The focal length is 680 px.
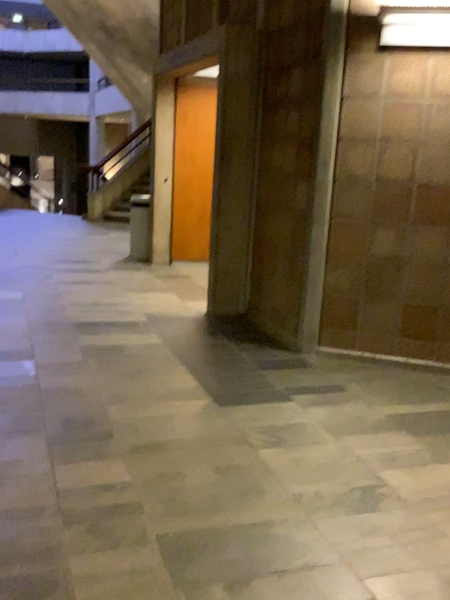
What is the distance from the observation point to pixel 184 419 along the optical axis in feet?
11.5

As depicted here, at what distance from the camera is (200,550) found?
2362mm

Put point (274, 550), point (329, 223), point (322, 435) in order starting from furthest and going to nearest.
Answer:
point (329, 223), point (322, 435), point (274, 550)

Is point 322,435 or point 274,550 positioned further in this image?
point 322,435

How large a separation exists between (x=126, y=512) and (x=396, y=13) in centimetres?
331

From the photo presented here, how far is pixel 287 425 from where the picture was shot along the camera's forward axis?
11.5 feet

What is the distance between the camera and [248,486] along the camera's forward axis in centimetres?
284

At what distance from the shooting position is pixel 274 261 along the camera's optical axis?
16.4ft

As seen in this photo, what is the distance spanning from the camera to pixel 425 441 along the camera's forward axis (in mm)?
3415

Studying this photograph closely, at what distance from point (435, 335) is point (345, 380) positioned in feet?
2.38

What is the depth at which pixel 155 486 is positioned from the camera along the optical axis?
279 cm

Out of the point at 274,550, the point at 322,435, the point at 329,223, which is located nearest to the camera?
the point at 274,550

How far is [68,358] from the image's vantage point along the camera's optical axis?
4372 mm

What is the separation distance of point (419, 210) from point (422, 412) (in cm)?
133

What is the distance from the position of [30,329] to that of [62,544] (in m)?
2.81

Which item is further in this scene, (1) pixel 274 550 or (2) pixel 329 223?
(2) pixel 329 223

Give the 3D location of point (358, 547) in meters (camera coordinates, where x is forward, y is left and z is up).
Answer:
(2.44, -0.47, -0.88)

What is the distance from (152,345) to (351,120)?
2003 mm

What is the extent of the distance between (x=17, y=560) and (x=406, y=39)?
141 inches

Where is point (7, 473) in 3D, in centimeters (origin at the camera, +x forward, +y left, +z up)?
(283, 90, -72)

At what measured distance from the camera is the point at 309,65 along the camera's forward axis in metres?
4.60

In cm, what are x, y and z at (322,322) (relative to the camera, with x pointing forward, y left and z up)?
(468, -67, -16)
